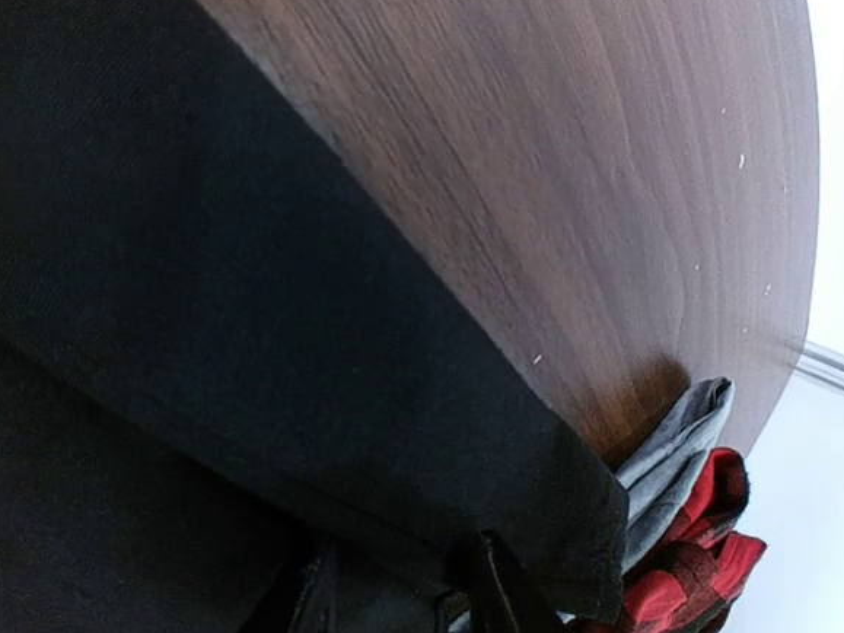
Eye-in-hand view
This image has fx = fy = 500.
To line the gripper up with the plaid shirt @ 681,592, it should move 9.5 cm right and 5.6 cm down.
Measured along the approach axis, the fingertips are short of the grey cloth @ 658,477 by 5.3 cm.
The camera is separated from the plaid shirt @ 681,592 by 12.6 cm.
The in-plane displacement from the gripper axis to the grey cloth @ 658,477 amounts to 9.5 cm right and 3.8 cm down.
